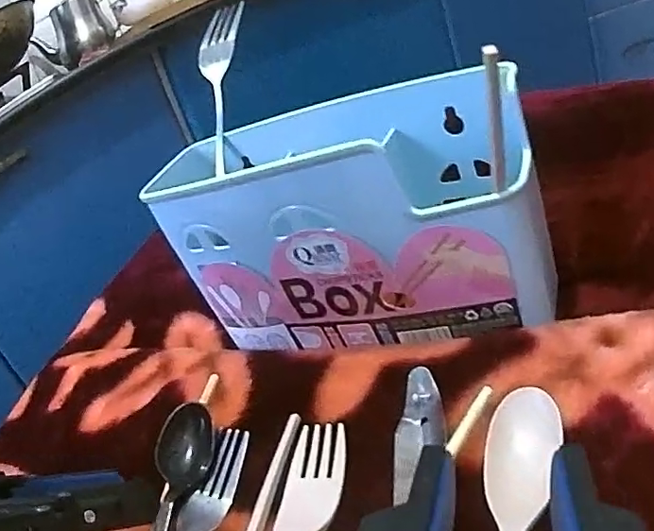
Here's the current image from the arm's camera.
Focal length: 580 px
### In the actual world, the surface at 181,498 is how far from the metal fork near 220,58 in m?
0.229

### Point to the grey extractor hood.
grey extractor hood not visible

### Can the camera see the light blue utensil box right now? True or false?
true

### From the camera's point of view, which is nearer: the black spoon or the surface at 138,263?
black spoon

